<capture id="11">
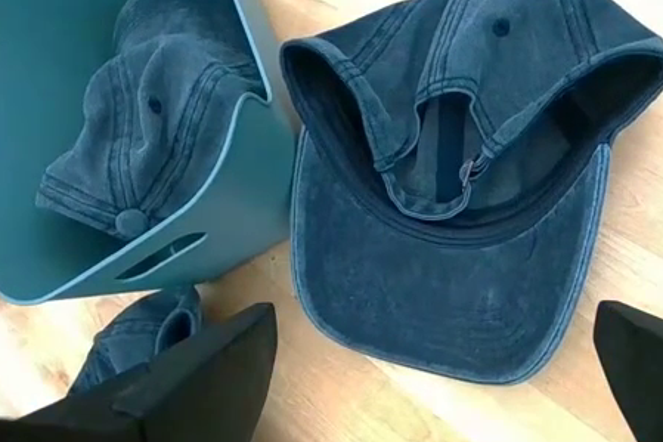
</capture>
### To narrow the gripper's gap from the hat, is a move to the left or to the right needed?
right

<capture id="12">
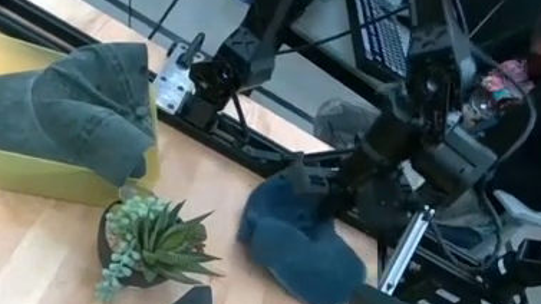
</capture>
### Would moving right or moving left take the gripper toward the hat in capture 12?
left

